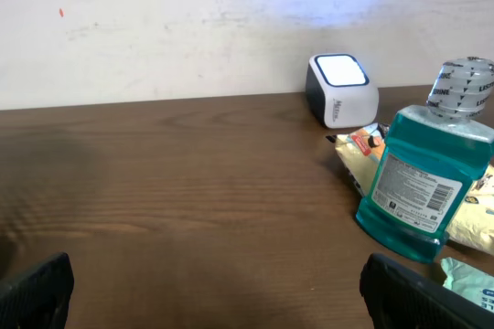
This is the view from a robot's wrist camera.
**Checking: how far is the bottle located at column 443, row 146 from my camera right now? Tell me briefly.**
Around 0.220 meters.

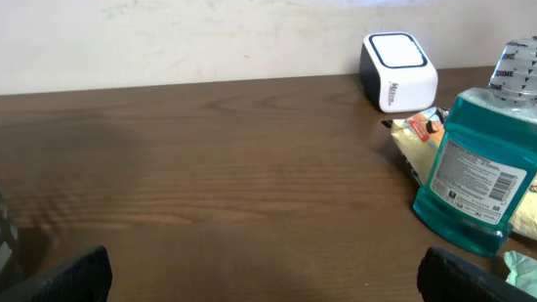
**Checking: how far is the bottle located at column 506, row 131 from my camera right now? Tell me briefly.**
Around 0.220 meters.

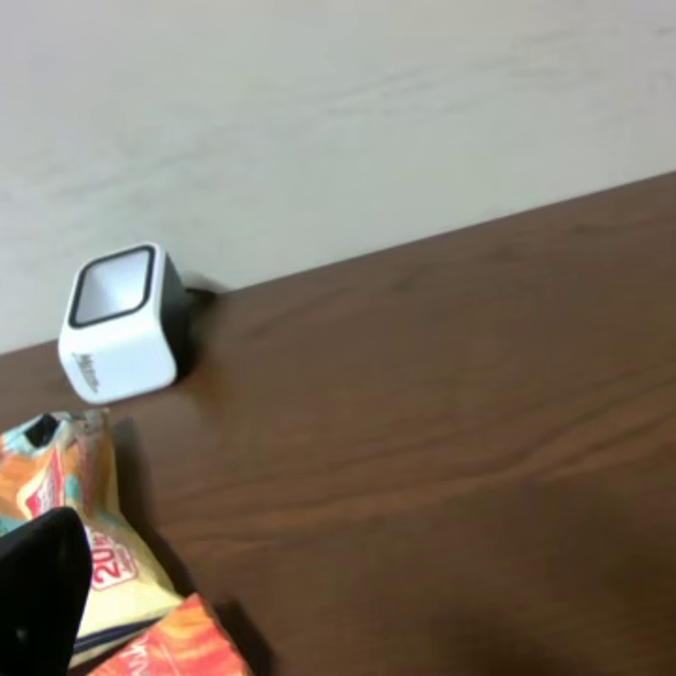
**Checking: how far is the yellow snack bag located at column 44, row 468 from my camera right now? Tell me briefly.**
Around 0.375 meters.

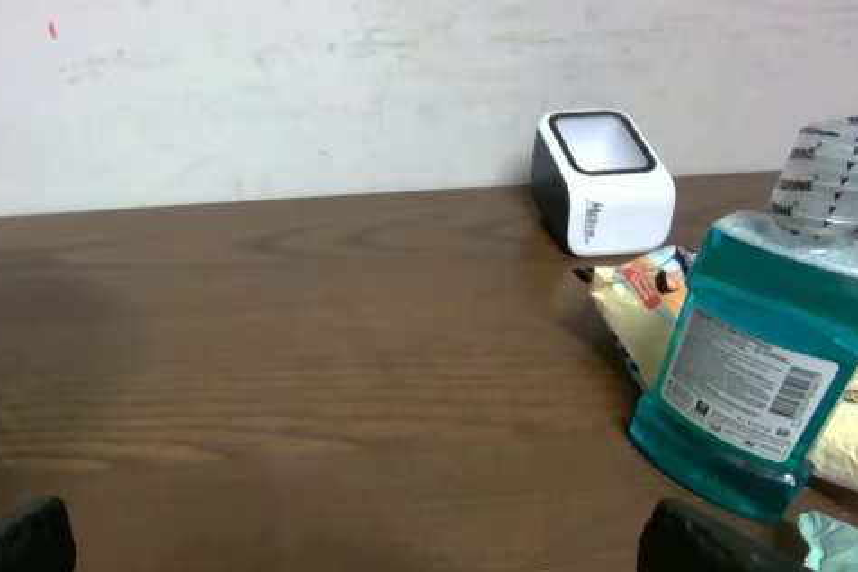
**Checking: how far is the bottle located at column 797, row 295 from my camera right now? Tell me briefly.**
Around 0.221 meters.

